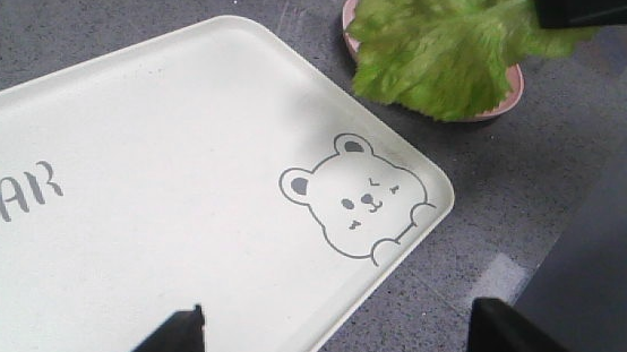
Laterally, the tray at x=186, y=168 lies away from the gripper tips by 9.9 centimetres to the left.
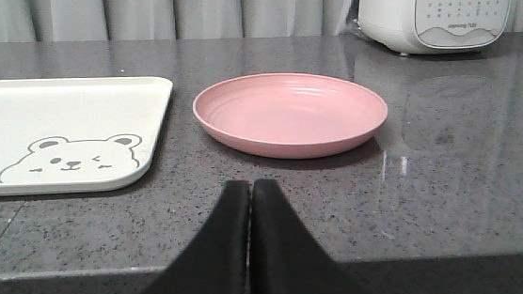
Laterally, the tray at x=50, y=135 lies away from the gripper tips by 19.7 centimetres to the left.
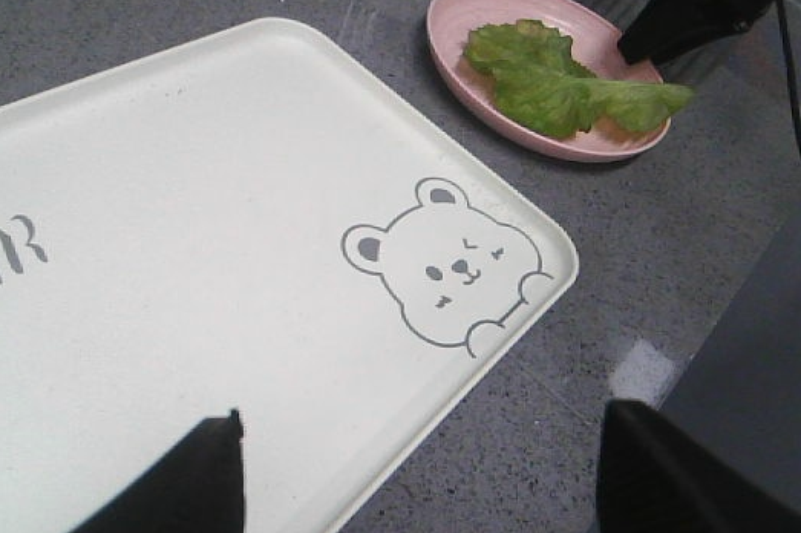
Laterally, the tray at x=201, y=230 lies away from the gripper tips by 10.6 centimetres to the left.
